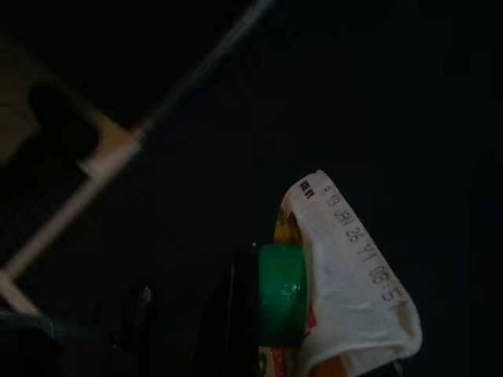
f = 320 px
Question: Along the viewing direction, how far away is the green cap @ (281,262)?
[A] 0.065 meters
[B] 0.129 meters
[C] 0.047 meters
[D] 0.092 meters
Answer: [D]

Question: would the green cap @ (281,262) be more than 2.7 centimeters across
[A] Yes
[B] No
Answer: [B]

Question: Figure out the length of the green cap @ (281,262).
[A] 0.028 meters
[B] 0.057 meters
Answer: [A]

